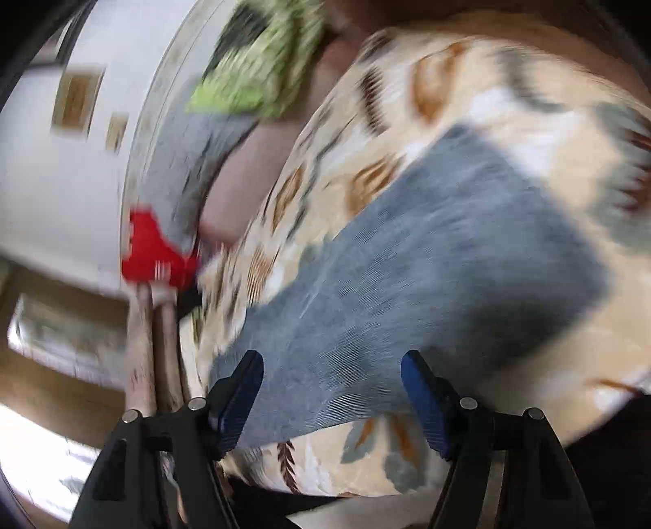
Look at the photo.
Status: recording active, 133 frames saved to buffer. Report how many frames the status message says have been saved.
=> The status message says 133 frames have been saved.
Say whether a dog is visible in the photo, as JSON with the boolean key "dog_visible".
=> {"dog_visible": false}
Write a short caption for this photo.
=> Gripper over a cloth on leaf-print fabric
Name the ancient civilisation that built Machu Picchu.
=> The Inca
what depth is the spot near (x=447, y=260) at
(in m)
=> 0.149 m.
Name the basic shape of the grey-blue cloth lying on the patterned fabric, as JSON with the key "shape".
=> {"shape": "rectangle"}
